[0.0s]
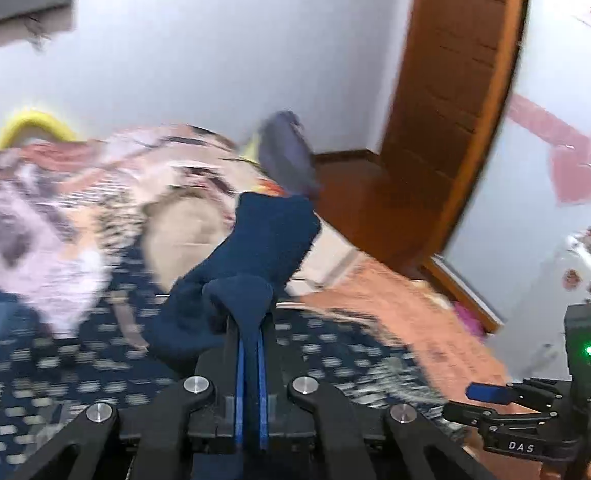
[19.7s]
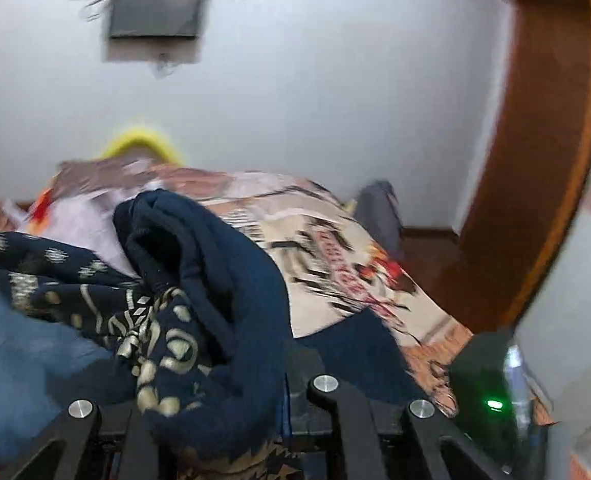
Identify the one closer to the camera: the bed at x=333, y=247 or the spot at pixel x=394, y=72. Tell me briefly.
The bed at x=333, y=247 is nearer.
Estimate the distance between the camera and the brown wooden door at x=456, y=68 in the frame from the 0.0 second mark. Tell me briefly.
The depth is 1.46 m.
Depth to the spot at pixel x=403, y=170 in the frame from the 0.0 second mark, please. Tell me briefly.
I'd estimate 2.03 m.
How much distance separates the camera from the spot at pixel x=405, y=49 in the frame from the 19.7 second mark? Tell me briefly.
Looks like 1.40 m.
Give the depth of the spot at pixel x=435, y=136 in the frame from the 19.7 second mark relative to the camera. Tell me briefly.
It's 1.75 m away.
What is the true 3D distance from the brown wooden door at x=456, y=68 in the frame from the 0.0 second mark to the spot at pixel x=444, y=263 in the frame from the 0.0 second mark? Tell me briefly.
Around 1.15 m.
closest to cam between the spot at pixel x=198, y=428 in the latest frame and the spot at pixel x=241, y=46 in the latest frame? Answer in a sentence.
The spot at pixel x=198, y=428 in the latest frame is closest.
